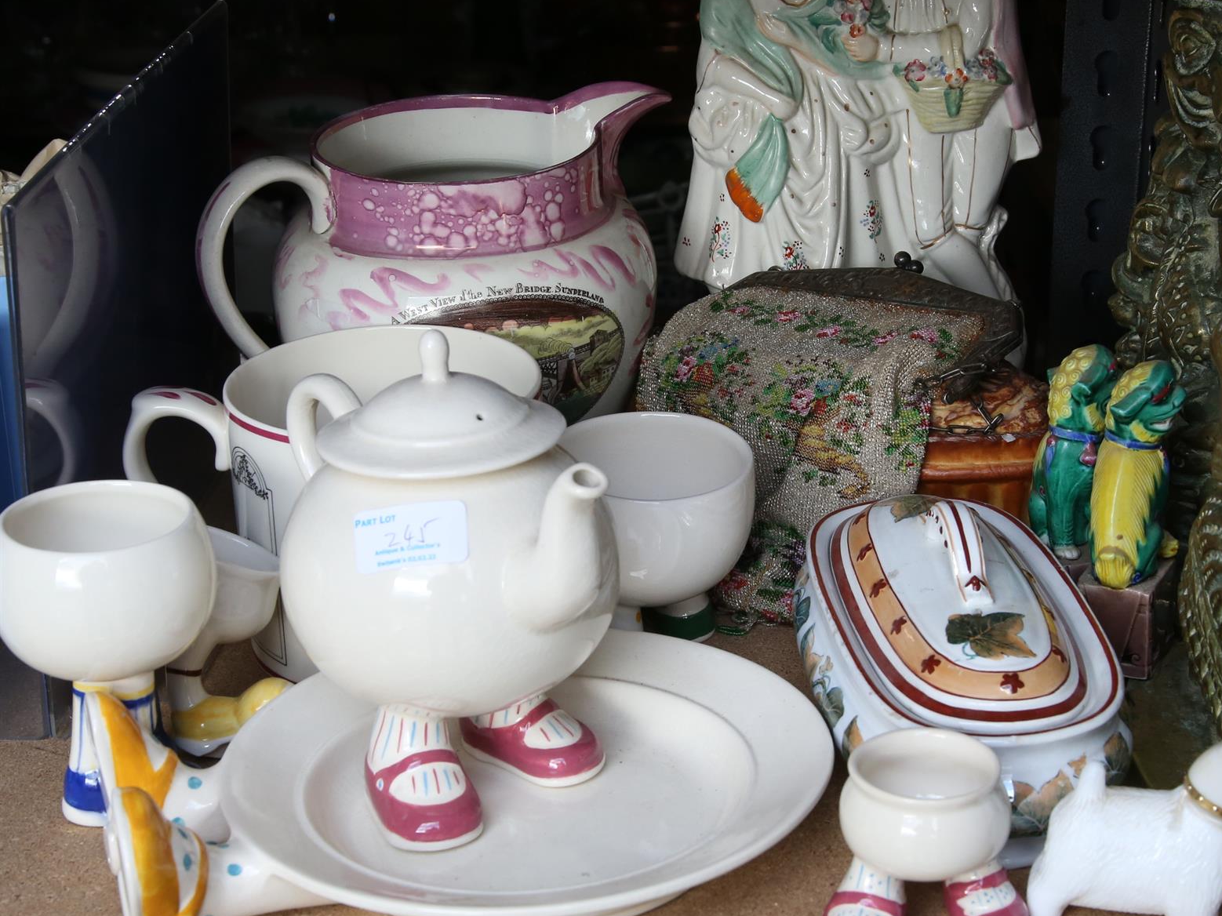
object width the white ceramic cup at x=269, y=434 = 0.164 m.
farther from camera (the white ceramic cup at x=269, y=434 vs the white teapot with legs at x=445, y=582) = The white ceramic cup.
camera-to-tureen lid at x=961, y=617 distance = 1.112 m.
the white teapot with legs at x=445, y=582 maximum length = 0.195 m.
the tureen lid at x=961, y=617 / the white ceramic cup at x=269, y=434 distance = 0.324 m.
